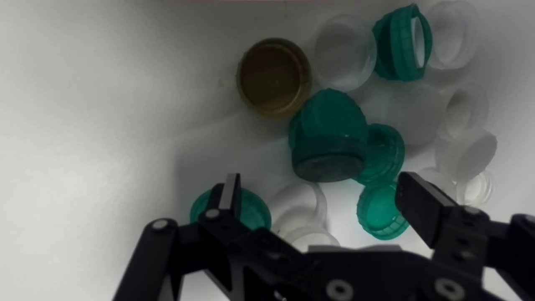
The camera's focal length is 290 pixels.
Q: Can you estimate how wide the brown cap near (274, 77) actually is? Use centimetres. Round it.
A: 4
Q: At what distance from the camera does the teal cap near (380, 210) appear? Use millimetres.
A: 196
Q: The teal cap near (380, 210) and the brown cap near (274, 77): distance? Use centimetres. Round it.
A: 12
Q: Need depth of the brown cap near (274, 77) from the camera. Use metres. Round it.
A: 0.15
